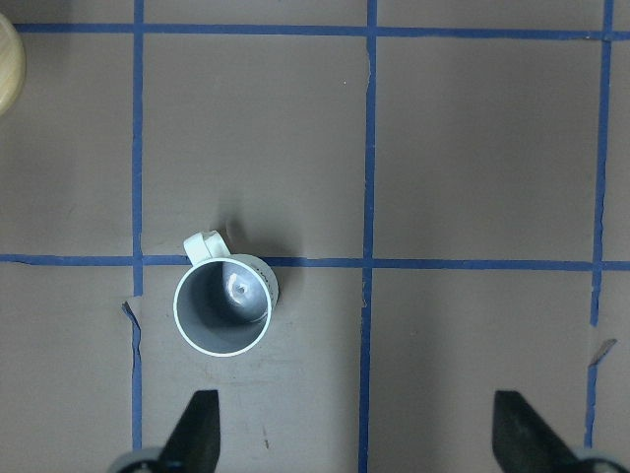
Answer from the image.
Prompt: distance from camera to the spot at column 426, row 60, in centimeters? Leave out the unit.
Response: 46.7

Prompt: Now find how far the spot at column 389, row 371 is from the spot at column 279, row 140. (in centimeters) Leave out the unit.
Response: 26.7

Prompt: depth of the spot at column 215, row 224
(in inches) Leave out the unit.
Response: 18.6

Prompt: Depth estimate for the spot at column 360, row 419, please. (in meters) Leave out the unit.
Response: 0.482

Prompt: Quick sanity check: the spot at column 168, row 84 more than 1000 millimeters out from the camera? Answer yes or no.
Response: no

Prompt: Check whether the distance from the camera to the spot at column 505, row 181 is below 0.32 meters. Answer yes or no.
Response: no

